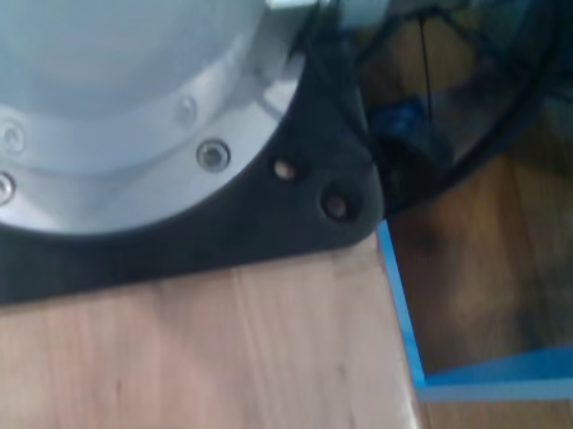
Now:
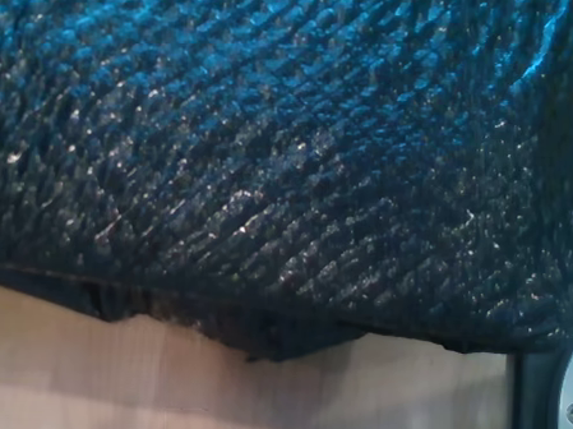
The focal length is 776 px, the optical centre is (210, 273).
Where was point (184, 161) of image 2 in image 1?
out of view
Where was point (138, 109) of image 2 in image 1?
out of view
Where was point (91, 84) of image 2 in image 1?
out of view
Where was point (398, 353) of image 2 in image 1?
out of view
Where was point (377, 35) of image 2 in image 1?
out of view
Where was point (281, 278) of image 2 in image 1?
out of view
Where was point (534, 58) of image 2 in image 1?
out of view
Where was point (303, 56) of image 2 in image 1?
out of view
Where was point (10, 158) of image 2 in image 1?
out of view
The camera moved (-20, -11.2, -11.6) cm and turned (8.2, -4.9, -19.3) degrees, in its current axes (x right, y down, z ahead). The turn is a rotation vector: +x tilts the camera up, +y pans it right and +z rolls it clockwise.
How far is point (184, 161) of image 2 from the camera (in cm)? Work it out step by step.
Match in image 1: out of view, so can't triangulate
Estimated depth ≈ 24.3 cm
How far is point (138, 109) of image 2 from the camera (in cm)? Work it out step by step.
Match in image 1: out of view, so can't triangulate
Estimated depth ≈ 24.7 cm
